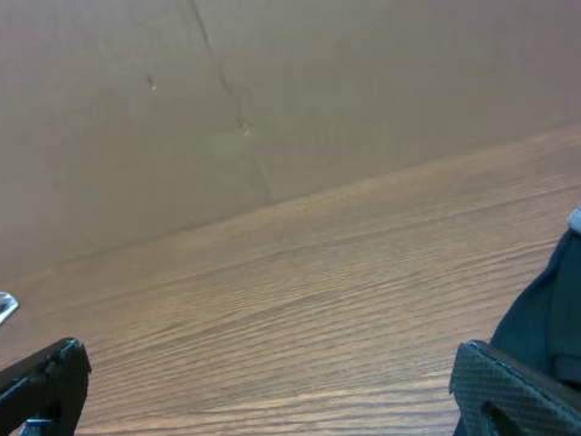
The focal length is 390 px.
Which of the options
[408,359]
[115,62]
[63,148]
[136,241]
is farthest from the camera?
[136,241]

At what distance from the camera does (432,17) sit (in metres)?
0.51

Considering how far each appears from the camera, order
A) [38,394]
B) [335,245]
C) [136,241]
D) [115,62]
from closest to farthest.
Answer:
1. [38,394]
2. [335,245]
3. [115,62]
4. [136,241]

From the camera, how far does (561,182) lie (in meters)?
0.45

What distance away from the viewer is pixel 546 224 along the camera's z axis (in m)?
0.40

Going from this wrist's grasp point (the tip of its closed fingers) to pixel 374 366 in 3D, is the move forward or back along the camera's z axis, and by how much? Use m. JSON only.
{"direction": "forward", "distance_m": 0.217}

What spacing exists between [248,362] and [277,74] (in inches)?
15.17

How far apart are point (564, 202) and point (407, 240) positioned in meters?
0.16

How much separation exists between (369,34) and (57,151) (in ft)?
1.66

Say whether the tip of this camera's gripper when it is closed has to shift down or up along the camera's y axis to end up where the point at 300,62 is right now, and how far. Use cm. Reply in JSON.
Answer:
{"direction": "up", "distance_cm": 24.9}

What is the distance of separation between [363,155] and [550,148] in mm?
241

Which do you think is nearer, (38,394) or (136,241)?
(38,394)

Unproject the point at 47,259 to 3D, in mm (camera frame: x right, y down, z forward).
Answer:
(-459, 79, 716)

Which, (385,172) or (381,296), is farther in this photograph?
(385,172)

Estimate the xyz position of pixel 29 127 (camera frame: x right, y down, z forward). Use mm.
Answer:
(-409, -141, 590)

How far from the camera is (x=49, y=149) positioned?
60.8 cm

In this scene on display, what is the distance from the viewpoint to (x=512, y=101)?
0.56 m

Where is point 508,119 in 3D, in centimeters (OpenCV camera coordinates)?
(31.3, -14.2, 57.6)

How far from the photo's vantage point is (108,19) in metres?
0.51

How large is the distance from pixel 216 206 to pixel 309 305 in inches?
12.25

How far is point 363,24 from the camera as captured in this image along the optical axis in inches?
20.34

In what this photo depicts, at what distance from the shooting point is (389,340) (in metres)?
0.33

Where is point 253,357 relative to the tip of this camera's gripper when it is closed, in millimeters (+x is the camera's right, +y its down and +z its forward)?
(-29, 94, 264)

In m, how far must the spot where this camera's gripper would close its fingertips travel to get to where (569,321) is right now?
0.25

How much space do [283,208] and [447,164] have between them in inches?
9.81

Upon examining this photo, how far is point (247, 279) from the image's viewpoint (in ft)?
1.56

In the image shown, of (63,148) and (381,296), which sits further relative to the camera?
(63,148)
